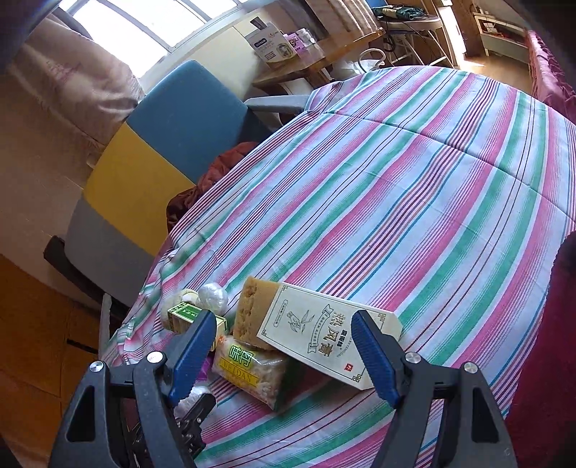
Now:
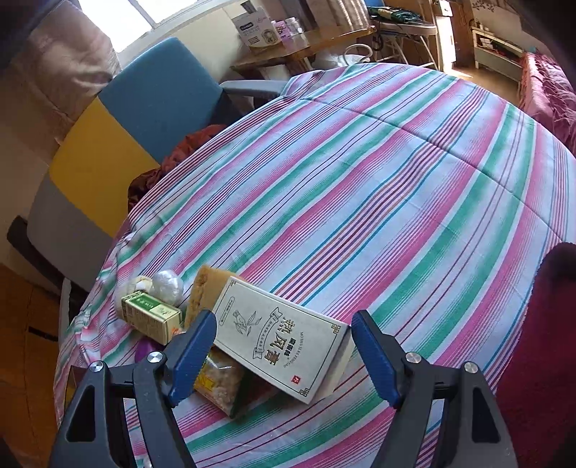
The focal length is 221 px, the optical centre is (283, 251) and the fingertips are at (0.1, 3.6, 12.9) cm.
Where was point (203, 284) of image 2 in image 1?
[253, 295]
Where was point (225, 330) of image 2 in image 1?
[280, 330]
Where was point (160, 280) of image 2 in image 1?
[206, 292]
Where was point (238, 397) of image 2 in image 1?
[281, 391]
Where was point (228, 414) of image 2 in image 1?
[272, 408]
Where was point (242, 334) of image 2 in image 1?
[296, 332]
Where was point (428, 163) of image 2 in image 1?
[448, 166]
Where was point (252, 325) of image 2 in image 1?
[305, 323]
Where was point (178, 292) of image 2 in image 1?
[223, 302]
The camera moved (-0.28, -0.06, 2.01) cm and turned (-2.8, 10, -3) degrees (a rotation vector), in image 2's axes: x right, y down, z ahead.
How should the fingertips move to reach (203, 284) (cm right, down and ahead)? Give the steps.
Match in image 1: (253, 295)
Lens distortion: small
Corrected for the turn = (253, 295) rotated by (2.8, -10, 3) degrees = (211, 283)
Disparity in x = 211 - 203 = 8 px, too small to triangulate
Depth by eye ≈ 18.9 cm
Right of the camera ≈ -7.2 cm
Down from the camera ≈ 3.1 cm
Offset = (right, down, depth) - fingertips = (-7.2, 3.1, 18.9) - (0.1, 3.6, 12.9) = (-7.3, -0.5, 6.0) cm
Between the fingers? no
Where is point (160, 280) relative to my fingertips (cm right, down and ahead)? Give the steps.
Match in image 1: (206, 292)
Lens distortion: too large to triangulate
Depth by eye ≈ 21.5 cm
Right of the camera ≈ -13.5 cm
Down from the camera ≈ 3.2 cm
Offset = (right, down, depth) - fingertips = (-13.5, 3.2, 21.5) - (0.1, 3.6, 12.9) = (-13.6, -0.4, 8.6) cm
Between the fingers? no
